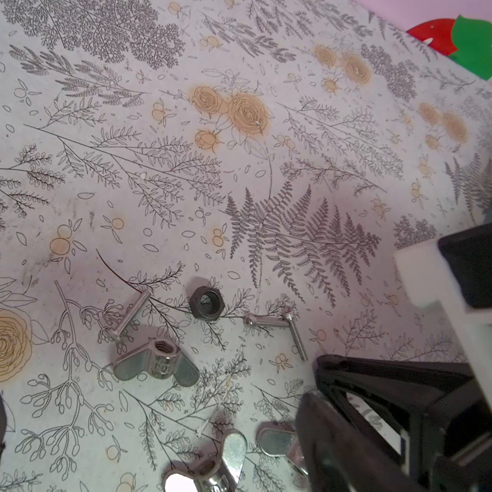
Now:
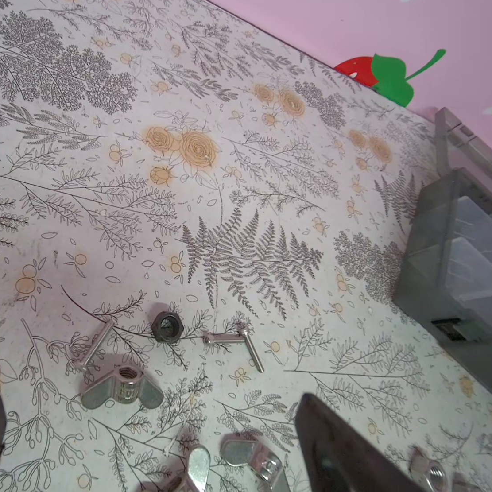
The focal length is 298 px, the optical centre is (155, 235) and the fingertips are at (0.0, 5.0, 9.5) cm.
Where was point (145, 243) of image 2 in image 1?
[186, 212]
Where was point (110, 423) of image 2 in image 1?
[142, 397]
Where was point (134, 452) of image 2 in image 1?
[165, 429]
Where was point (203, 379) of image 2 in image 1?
[241, 362]
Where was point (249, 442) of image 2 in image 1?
[288, 433]
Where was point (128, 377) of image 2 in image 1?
[164, 352]
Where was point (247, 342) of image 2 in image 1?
[291, 327]
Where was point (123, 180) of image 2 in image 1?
[166, 142]
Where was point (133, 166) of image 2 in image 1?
[176, 128]
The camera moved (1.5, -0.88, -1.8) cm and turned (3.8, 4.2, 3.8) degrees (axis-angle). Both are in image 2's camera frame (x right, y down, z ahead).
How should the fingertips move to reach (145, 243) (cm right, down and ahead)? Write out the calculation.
Match in image 1: (186, 212)
Lens distortion: small
With the camera's turn undone = (186, 212) rotated by (-3.8, -4.2, -3.8) degrees = (163, 231)
Shift in x = 163 - 145 = 18 px
Pixels from centre = 163 - 155 = 8 px
Depth = (focal length * move right - pixels from centre * move ahead) / shift = (298 * 1.5 - 8 * (-1.8)) / 18 = (447 - (-14.4)) / 18 = 461.4 / 18 = 25.6 cm
Right of the camera = (x - centre x) * depth / focal length = (145 - 155) * 25.6 / 298 = -0.9 cm
Down from the camera = (y - centre y) * depth / focal length = (243 - 235) * 25.6 / 298 = 0.7 cm
Offset = (right, down, depth) - fingertips = (-0.9, 0.7, 25.6) - (0.0, 5.0, 9.5) = (-0.9, -4.3, 16.1) cm
Between the fingers? no
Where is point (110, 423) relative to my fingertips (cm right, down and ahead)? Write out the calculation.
Match in image 1: (142, 397)
Lens distortion: small
With the camera's turn undone = (142, 397) rotated by (-3.8, -4.2, -3.8) degrees = (131, 426)
Shift in x = 131 - 110 = 21 px
Pixels from centre = 131 - 155 = -24 px
Depth = (focal length * move right - pixels from centre * move ahead) / shift = (298 * 1.5 - (-24) * (-1.8)) / 21 = (447 - 43.2) / 21 = 403.8 / 21 = 19.2 cm
Right of the camera ≈ -2.9 cm
Down from the camera ≈ 11.3 cm
Offset = (right, down, depth) - fingertips = (-2.9, 11.3, 19.2) - (0.0, 5.0, 9.5) = (-2.9, 6.3, 9.7) cm
Between the fingers? no
